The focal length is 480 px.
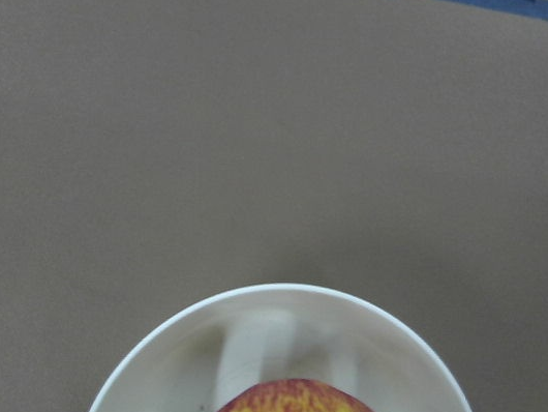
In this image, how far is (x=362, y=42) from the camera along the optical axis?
21.0 centimetres

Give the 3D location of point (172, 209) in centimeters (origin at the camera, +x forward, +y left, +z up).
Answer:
(19.8, 4.2, -0.2)

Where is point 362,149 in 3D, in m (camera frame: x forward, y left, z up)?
(0.204, -0.037, 0.024)

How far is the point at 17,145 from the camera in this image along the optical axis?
19.9 cm

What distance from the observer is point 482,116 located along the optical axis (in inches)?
8.17

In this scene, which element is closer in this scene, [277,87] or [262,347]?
[262,347]

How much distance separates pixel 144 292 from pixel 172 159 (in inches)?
2.19

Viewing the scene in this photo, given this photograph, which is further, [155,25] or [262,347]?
[155,25]

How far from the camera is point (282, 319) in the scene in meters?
0.183

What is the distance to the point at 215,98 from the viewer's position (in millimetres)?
204

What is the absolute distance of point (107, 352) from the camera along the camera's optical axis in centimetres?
19.0

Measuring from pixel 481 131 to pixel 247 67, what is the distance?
103 mm

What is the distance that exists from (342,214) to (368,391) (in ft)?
0.226

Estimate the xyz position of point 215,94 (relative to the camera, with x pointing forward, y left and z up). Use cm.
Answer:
(20.5, 2.5, 4.8)

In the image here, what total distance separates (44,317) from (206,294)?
0.065 metres

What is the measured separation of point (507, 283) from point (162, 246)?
5.58 inches

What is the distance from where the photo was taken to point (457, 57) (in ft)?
0.691

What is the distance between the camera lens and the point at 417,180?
0.203m

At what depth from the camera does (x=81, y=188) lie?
197 mm

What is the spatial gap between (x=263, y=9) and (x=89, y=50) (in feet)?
0.254

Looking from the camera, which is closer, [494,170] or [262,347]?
[262,347]
